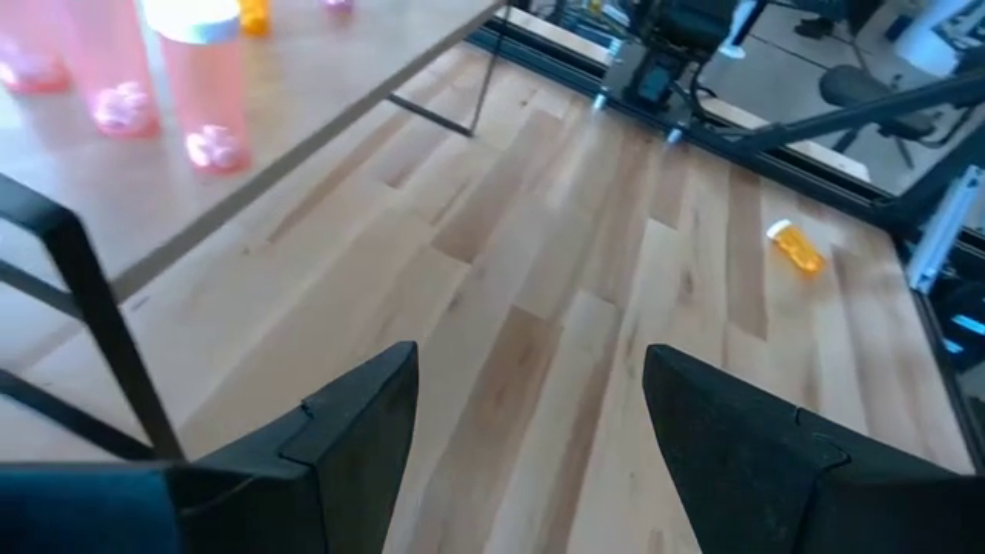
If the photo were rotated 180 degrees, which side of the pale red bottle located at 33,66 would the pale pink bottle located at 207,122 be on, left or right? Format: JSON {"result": "left"}
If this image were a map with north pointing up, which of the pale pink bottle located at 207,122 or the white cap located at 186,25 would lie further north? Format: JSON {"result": "the white cap"}
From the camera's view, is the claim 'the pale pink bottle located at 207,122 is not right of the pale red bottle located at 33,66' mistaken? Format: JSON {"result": "yes"}
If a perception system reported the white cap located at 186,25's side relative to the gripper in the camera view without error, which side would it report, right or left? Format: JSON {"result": "left"}
